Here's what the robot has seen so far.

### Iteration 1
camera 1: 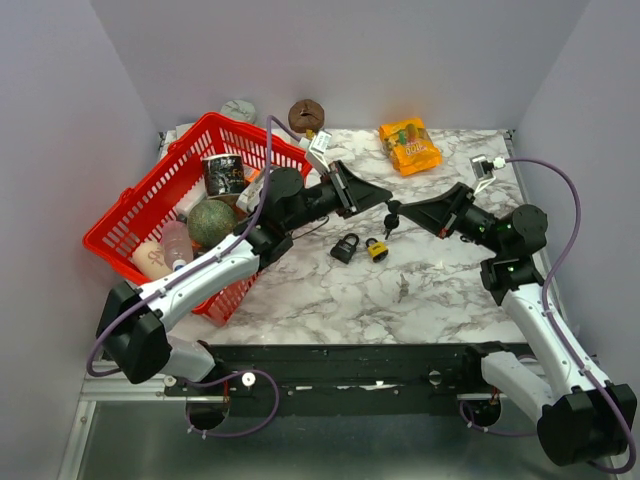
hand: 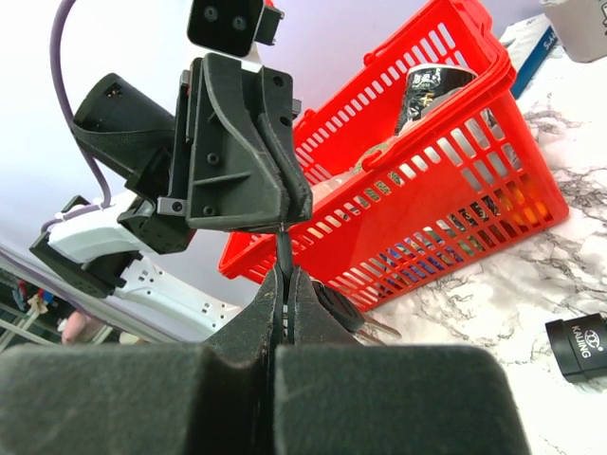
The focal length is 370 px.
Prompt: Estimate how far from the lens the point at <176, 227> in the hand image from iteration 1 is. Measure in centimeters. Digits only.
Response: 33.2


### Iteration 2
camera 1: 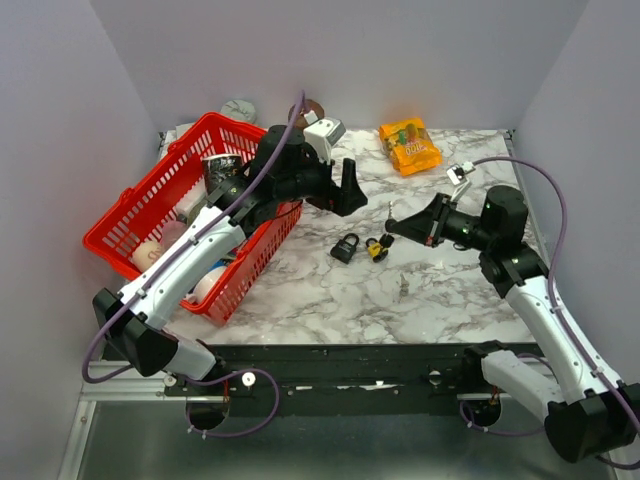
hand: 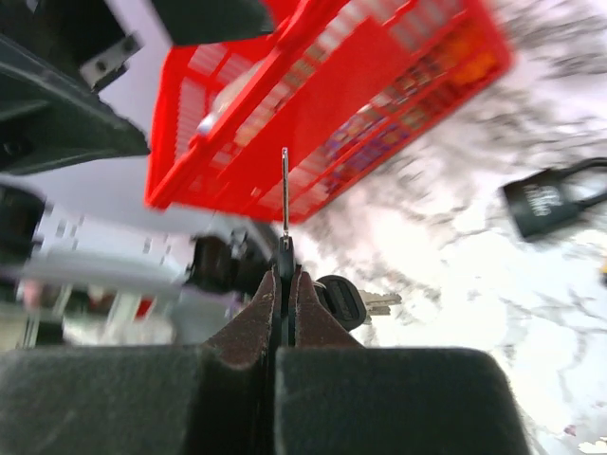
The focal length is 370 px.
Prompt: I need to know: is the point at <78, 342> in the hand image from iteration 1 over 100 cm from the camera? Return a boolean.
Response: True

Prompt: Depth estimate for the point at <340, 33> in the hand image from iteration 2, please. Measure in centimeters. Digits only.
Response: 32.0

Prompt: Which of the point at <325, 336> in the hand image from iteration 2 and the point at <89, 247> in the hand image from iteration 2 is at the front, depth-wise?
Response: point at <325, 336> in the hand image from iteration 2

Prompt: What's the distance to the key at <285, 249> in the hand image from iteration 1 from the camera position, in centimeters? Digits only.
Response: 15.1

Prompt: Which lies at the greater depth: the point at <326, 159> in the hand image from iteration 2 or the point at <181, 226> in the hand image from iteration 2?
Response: point at <181, 226> in the hand image from iteration 2

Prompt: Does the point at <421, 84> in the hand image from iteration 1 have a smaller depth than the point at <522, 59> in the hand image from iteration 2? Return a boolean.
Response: False

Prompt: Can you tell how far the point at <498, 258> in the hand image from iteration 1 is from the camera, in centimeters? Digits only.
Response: 49.2

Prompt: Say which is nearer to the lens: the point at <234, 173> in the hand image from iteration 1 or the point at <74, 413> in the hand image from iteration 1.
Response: point at <74, 413> in the hand image from iteration 1

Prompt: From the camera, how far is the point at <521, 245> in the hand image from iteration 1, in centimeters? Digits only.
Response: 47.7

